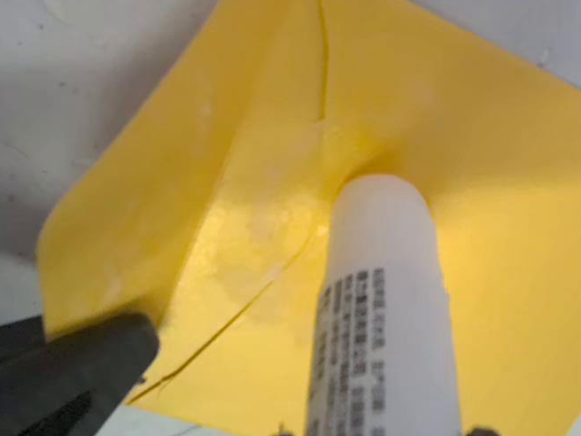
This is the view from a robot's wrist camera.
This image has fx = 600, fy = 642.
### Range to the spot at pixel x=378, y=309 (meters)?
0.10 m or so.

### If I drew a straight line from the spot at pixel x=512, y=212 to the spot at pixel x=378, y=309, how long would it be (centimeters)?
About 5 cm.

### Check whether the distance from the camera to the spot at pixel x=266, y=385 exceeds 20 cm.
Nope

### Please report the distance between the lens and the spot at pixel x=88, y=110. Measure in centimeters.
Looks like 13 cm.

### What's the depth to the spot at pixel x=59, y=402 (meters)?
The spot at pixel x=59, y=402 sits about 0.13 m away.

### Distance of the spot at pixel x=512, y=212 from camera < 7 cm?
Nope

